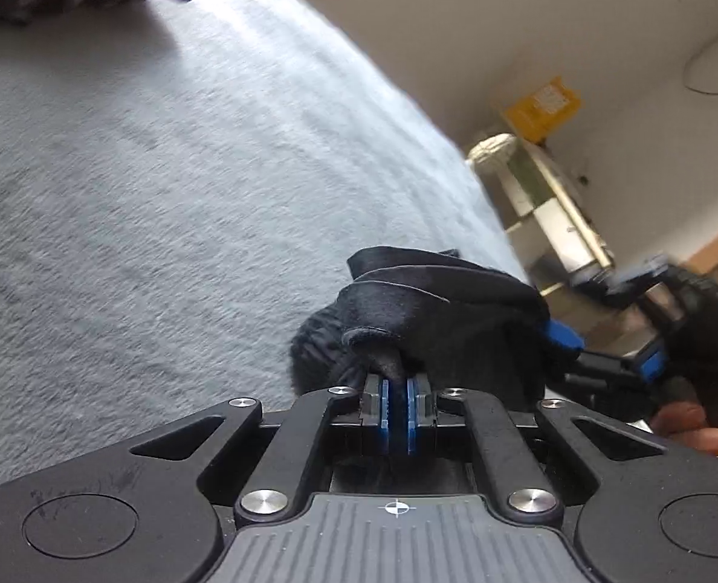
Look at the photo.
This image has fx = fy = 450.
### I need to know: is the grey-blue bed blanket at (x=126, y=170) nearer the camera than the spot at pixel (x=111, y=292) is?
No.

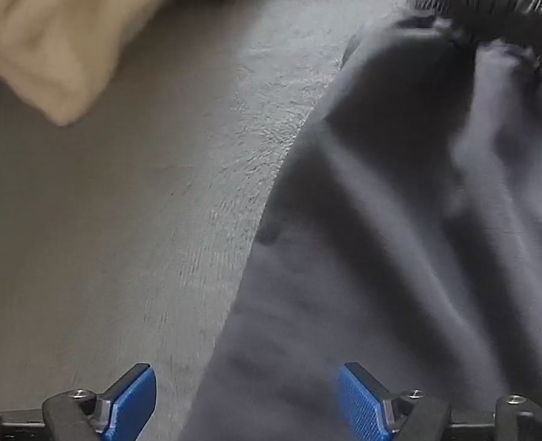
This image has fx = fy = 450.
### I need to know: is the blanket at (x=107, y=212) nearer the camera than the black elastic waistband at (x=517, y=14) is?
No.

